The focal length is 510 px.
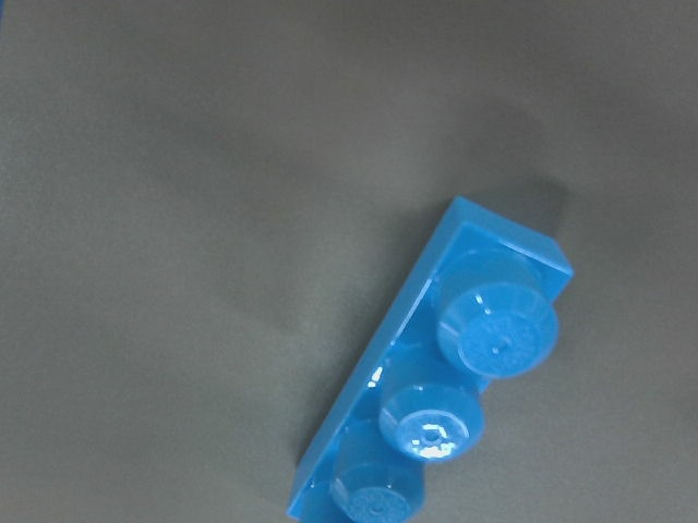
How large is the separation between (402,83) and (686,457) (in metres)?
0.16

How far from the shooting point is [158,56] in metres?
0.13

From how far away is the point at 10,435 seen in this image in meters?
0.21

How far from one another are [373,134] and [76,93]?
0.267 ft

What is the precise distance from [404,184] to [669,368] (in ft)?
0.34

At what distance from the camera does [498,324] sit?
11.7 cm

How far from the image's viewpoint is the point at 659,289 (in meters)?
0.15

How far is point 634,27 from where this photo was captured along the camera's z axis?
11.7cm

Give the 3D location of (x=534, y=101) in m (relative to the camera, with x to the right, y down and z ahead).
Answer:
(0.046, -0.041, 0.127)

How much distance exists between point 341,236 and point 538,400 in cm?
8.9

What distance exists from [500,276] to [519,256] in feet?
0.04

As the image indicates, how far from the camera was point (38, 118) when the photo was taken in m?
0.14

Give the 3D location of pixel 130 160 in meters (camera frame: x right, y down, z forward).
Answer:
(-0.063, -0.030, 0.145)

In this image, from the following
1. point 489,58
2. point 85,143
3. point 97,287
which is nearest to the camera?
point 489,58

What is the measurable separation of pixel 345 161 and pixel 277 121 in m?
0.02

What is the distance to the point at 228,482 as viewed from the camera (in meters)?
0.21

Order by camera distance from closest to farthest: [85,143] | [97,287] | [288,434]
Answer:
[85,143] < [97,287] < [288,434]

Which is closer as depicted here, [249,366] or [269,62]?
[269,62]

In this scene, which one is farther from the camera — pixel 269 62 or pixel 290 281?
pixel 290 281

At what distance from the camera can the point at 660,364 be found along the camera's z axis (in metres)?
0.16

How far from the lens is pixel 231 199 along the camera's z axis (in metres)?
0.15

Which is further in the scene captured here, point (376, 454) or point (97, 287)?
point (97, 287)

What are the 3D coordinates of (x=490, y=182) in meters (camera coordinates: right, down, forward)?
(0.038, -0.022, 0.138)
